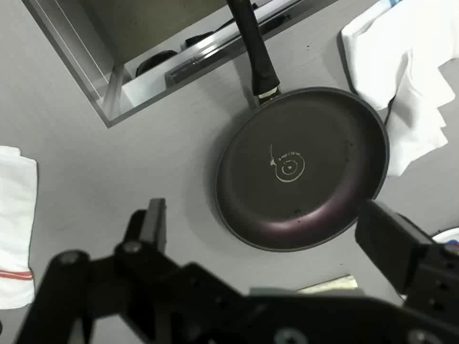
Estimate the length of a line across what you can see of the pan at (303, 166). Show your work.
Real size ≈ 24.3 cm
Edges: (243, 124), (386, 133)
Apparent size = √((386 - 243)² + (133 - 124)²) = 143 px
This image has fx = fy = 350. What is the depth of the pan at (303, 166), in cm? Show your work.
Depth = focal length · real size / apparent size = 350 · 24.3 / 143 = 59.5 cm
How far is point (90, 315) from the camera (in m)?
0.103
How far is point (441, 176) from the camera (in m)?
0.712
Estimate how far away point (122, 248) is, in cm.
11.2
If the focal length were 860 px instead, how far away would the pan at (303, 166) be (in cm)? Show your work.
Depth = focal length · real size / apparent size = 860 · 24.3 / 143 = 146.1 cm
